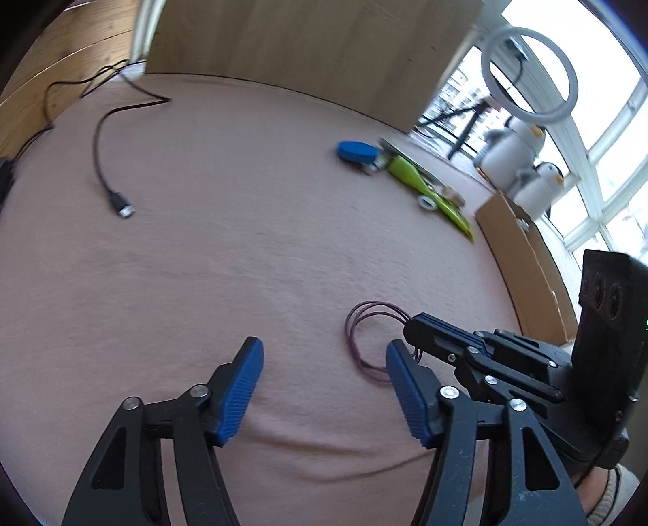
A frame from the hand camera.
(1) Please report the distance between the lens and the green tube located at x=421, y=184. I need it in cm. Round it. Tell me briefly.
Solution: 28 centimeters or so.
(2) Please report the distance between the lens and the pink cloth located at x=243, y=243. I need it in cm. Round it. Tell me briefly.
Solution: 16 centimeters or so.
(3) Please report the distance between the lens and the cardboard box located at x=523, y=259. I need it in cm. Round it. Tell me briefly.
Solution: 26 centimeters or so.
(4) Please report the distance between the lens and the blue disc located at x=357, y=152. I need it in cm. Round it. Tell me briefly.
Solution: 25 centimeters or so.
